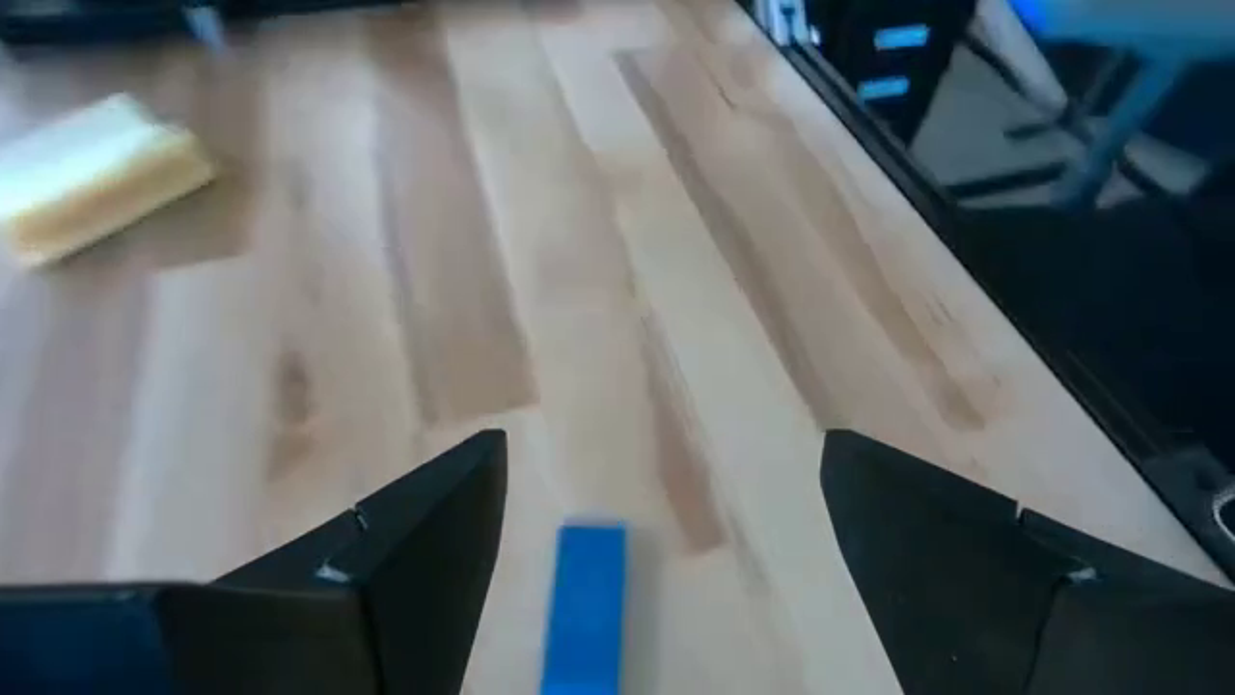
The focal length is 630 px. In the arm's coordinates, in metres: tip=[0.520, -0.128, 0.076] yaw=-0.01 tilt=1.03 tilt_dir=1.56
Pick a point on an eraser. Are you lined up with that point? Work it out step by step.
Eraser: pixel (585, 599)
Where the gripper would land, going straight down: (656, 615)
Offset right in the image: about -0.020 m
Offset up in the image: about 0.002 m
Image right, in the arm's axes = (cos(yaw), sin(yaw)) = (cos(-0.01), sin(-0.01)) = (1.000, -0.010)
Image up, in the arm's axes = (-sin(yaw), cos(yaw)) = (0.010, 1.000)
Move = offset right * image right + offset up * image up = -0.020 * (1.000, -0.010) + 0.002 * (0.010, 1.000) = (-0.020, 0.002) m
New position = tip + move = (0.520, -0.128) + (-0.020, 0.002) = (0.500, -0.126) m
Length of the move = sqrt((-0.020)^2 + 0.002^2) = 0.02010 m
Lined up (within 0.02 m)? 0.02010 >= 0.02, so no
